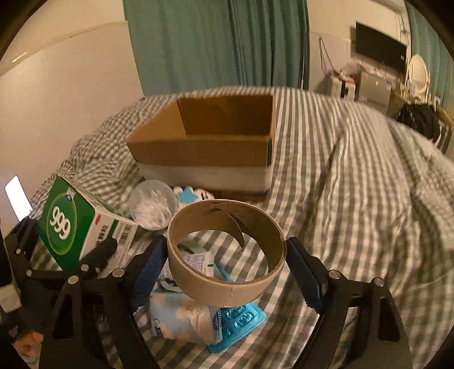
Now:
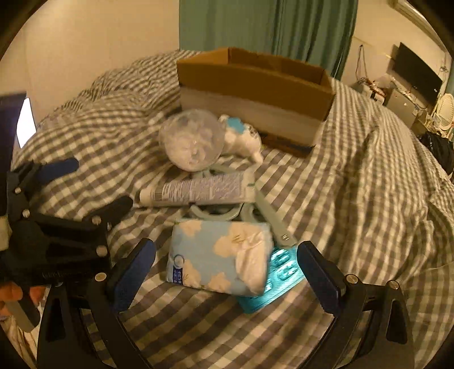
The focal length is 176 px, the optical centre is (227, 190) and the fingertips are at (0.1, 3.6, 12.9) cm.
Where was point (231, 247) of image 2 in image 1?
[186, 313]
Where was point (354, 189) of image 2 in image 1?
[314, 226]
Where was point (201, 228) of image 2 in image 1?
[166, 300]
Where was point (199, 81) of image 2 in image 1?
[149, 158]
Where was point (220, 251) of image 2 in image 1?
[180, 316]
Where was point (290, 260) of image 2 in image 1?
[246, 310]
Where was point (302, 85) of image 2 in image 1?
[240, 141]
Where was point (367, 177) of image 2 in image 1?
[330, 204]
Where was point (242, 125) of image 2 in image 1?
[194, 193]
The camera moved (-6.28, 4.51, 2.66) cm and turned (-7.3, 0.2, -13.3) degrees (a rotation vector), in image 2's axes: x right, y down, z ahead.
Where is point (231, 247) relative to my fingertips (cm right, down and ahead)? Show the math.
Same point in image 1: (186, 313)
Lens distortion: too large to triangulate
Estimated depth ~ 11.3 cm
Right of the camera = (x - centre x) * depth / focal length = (231 - 227) * 11.3 / 176 = 0.3 cm
Down from the camera = (y - centre y) * depth / focal length = (247 - 190) * 11.3 / 176 = 3.7 cm
Offset = (right, down, depth) - fingertips = (0.3, 3.7, 11.3) - (0.1, 3.6, 12.9) = (0.2, 0.1, -1.6) cm
Between the fingers? yes
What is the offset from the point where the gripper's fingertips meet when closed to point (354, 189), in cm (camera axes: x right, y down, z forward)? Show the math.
Same point in image 1: (314, 226)
Lens distortion: too large to triangulate
Estimated depth ~ 18.1 cm
Right of the camera ~ 16.4 cm
Down from the camera ~ -0.2 cm
Offset = (right, down, depth) - fingertips = (16.4, -0.2, 18.1) - (0.1, 3.6, 12.9) = (16.3, -3.8, 5.2) cm
Between the fingers? no
